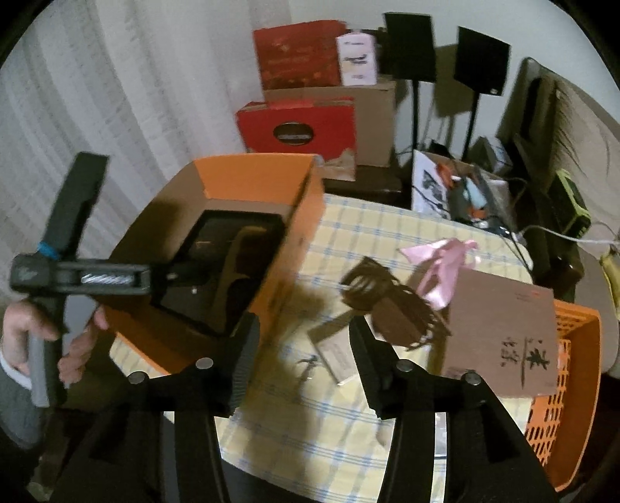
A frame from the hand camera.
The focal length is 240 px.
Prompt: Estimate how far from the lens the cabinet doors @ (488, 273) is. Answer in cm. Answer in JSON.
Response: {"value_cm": null}

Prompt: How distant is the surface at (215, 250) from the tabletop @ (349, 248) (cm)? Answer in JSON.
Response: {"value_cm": 18.5}

